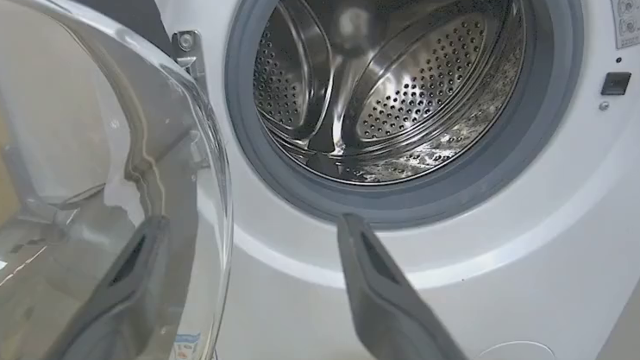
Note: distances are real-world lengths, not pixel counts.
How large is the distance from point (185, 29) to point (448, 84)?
0.275 meters

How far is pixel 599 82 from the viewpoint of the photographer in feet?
1.426

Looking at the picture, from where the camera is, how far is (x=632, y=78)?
17.05 inches

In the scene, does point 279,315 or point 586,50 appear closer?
point 586,50

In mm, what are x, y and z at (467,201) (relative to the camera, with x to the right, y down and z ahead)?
(161, 25, 494)

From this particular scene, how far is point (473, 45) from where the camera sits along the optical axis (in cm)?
45.0

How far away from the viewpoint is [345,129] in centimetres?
48.7

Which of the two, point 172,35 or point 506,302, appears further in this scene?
point 506,302

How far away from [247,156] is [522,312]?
0.393 meters

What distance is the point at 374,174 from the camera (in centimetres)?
50.8

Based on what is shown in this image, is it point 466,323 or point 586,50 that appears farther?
point 466,323

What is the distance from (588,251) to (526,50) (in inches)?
9.51

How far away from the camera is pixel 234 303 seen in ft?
1.763

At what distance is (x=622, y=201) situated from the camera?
1.562ft

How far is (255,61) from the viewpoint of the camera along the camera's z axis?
43.6 cm

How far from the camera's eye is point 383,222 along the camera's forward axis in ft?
1.652

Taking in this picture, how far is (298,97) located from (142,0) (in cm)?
20.2

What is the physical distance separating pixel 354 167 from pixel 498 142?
153 mm

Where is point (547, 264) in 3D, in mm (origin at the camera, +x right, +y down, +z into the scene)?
(260, 99, 515)

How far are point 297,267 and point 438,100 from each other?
0.252 metres

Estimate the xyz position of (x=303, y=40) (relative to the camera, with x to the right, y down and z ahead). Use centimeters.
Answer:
(-1.9, -14.1, 43.8)
